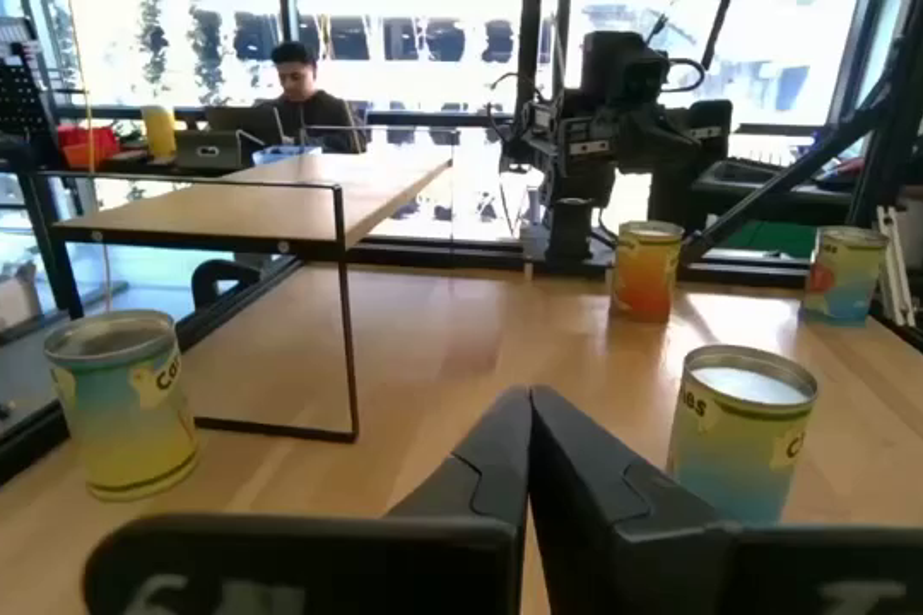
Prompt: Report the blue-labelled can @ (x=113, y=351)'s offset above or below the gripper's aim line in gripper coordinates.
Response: down 3.1 inches

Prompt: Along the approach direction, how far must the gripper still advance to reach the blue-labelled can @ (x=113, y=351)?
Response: about 8.1 inches

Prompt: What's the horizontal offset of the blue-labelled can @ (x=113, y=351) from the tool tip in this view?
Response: left 8.9 inches

